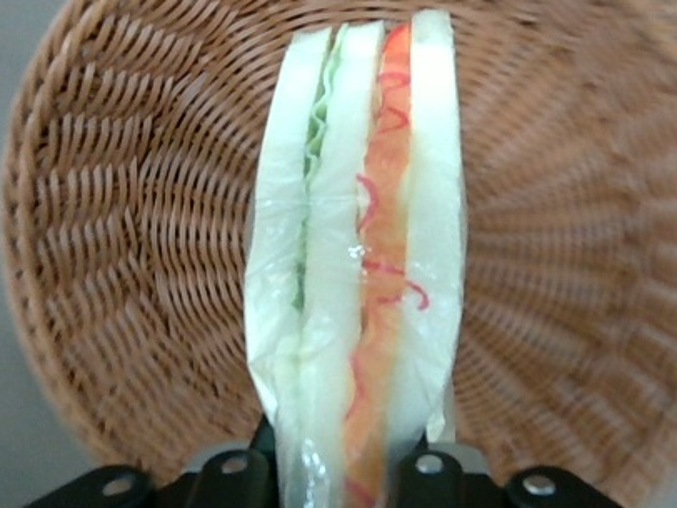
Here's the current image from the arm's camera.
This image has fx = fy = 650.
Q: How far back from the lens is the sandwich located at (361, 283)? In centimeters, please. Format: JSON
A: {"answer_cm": 13.9}
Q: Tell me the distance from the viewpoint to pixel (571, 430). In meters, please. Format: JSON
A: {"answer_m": 0.278}
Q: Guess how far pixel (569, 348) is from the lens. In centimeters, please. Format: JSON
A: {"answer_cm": 28.6}
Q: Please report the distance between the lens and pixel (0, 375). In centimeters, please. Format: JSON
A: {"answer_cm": 34.8}
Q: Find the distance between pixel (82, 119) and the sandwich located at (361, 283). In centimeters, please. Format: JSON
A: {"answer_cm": 17.3}
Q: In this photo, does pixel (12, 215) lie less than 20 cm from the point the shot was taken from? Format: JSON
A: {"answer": false}
